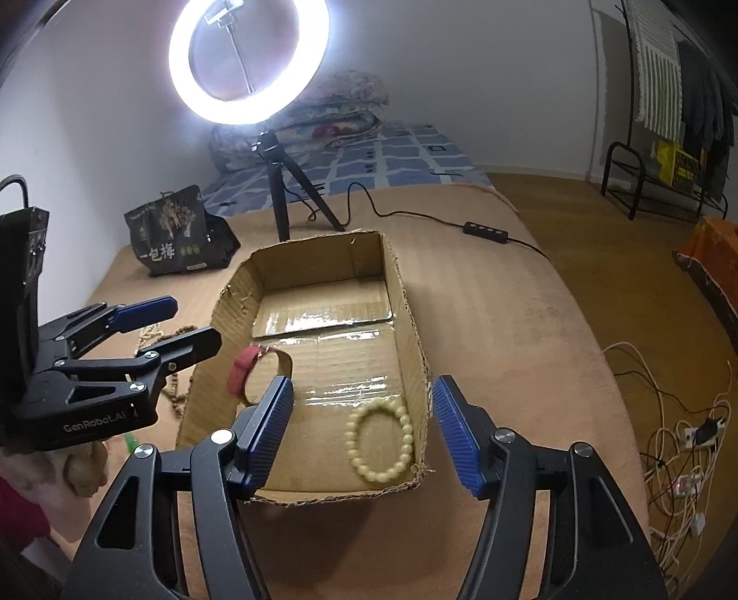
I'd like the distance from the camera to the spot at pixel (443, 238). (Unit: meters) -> 0.397 meters
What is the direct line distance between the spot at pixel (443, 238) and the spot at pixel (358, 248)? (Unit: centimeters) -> 15.1 centimeters
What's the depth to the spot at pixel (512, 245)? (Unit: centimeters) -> 36.7 centimeters
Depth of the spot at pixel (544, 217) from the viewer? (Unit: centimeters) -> 105.7 centimeters
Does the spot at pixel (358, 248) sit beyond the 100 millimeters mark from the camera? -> yes
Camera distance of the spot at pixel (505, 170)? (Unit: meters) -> 1.441 meters
